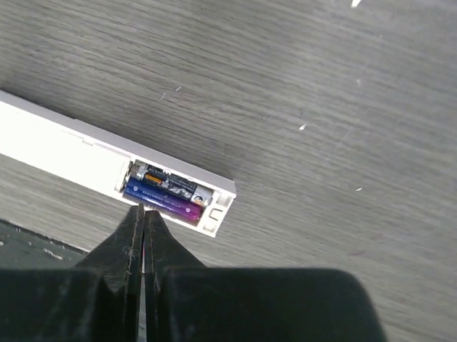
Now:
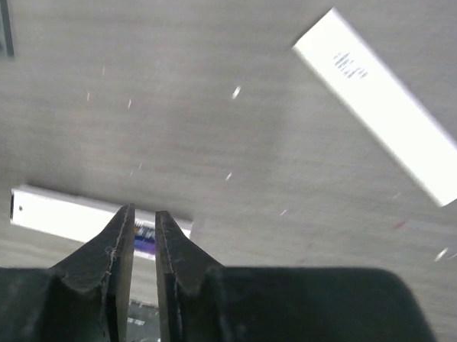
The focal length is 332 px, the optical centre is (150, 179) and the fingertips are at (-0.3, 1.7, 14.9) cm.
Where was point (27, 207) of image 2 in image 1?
out of view
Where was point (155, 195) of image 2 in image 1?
[188, 134]
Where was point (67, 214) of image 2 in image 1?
[58, 144]
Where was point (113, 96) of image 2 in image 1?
out of view
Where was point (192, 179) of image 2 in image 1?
[245, 122]
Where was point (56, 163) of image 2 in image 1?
[49, 62]
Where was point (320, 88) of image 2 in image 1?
out of view
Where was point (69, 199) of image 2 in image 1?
[63, 121]
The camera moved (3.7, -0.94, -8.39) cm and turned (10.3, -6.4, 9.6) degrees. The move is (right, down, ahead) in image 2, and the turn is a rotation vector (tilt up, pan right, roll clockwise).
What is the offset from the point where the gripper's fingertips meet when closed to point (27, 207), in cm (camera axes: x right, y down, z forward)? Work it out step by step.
In image 1: out of view, so can't triangulate
Depth by eye ~ 27.2 cm
Right of the camera = (x - centre x) * depth / focal length = (27 - 150) * 27.2 / 332 = -10.1 cm
Down from the camera = (y - centre y) * depth / focal length = (207 - 179) * 27.2 / 332 = 2.3 cm
From the fingertips = (right, down, depth) - fingertips = (-10.1, 2.3, 27.2) - (-0.3, 1.7, 14.9) = (-9.8, 0.6, 12.3) cm
Between the fingers? no
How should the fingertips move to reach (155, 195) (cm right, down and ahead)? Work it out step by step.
In image 1: (188, 134)
Lens distortion: small
Without the rotation = (188, 134) rotated by (-10.3, 6.4, -9.6) degrees = (222, 185)
Shift in x = 222 - 155 = 67 px
Pixels from centre = 222 - 150 = 72 px
Depth = (focal length * move right - pixels from centre * move ahead) / shift = (332 * 3.7 - 72 * (-8.39)) / 67 = (1228.4 - (-604.08)) / 67 = 1832.48 / 67 = 27.4 cm
Right of the camera = (x - centre x) * depth / focal length = (155 - 150) * 27.4 / 332 = 0.4 cm
Down from the camera = (y - centre y) * depth / focal length = (195 - 179) * 27.4 / 332 = 1.3 cm
From the fingertips = (right, down, depth) - fingertips = (0.4, 1.3, 27.4) - (-0.3, 1.7, 14.9) = (0.7, -0.4, 12.5) cm
Between the fingers? no
